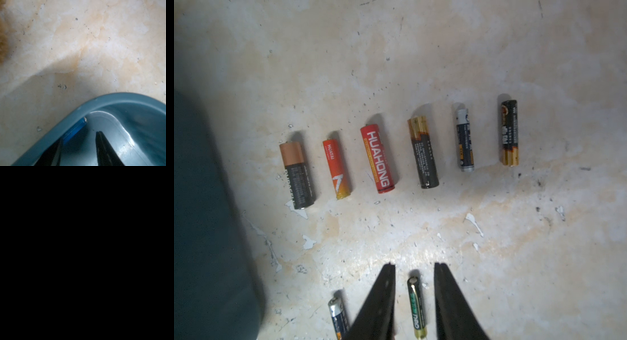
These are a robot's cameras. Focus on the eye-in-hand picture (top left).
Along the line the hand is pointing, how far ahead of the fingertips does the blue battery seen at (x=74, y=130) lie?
0.3 inches.
